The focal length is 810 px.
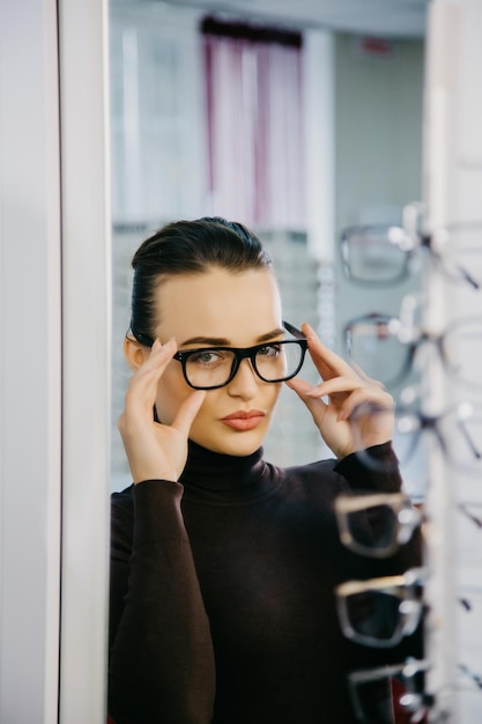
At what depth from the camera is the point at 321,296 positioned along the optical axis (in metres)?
1.09

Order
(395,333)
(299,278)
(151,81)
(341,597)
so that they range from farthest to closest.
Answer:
(151,81) → (299,278) → (341,597) → (395,333)

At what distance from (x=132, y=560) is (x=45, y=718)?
0.69 feet

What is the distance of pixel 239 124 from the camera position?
3.53 meters

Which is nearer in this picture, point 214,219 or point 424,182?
point 424,182

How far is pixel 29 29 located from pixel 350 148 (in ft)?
8.04

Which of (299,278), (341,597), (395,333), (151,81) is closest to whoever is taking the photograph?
(395,333)

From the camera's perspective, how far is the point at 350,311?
1.31m

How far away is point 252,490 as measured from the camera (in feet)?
2.80

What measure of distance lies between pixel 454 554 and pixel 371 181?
266cm

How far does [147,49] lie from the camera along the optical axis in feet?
11.2

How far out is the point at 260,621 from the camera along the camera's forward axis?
79cm

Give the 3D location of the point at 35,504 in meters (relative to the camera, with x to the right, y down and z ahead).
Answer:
(-0.21, 0.15, 0.83)

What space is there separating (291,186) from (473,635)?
2977 millimetres

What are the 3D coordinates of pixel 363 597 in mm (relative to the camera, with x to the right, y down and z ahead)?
(121, 233, 801)

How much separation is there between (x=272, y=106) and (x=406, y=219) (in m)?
3.07

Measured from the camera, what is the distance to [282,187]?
3516 millimetres

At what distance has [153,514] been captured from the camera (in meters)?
0.77

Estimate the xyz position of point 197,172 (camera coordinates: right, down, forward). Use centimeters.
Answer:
(-19, -82, 350)

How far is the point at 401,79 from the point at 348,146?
400 mm

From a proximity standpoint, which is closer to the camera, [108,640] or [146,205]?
[108,640]

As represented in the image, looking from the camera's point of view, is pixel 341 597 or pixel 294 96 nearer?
pixel 341 597

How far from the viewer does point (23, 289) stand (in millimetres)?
821
